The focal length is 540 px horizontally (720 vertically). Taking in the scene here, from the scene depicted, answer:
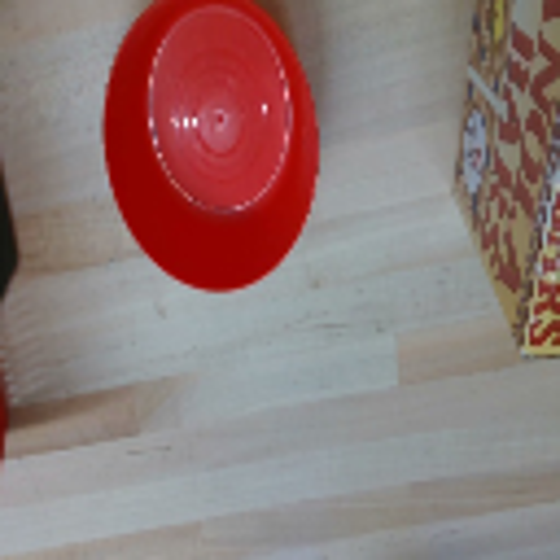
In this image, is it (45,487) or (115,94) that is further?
(45,487)

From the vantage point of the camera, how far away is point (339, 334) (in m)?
0.40

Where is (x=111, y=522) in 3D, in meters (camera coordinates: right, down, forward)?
(-0.144, 0.156, 0.464)

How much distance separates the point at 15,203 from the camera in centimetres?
37.0

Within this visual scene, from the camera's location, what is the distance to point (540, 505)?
1.498 ft

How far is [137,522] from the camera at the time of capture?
0.46m

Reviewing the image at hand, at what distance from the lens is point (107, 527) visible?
0.47 meters

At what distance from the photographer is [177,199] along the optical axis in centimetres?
36.3

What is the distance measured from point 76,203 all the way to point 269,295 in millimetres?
140

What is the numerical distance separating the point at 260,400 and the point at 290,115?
16.9 centimetres

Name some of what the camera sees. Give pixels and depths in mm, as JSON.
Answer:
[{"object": "bowl", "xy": [212, 137], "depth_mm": 354}]

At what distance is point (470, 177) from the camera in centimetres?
33.4

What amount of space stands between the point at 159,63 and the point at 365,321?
19.5 centimetres

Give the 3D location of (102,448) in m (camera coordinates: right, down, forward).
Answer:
(-0.143, 0.103, 0.438)

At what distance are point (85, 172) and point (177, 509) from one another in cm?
22.5

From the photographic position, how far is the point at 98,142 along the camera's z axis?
35.6 cm

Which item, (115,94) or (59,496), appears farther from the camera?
(59,496)
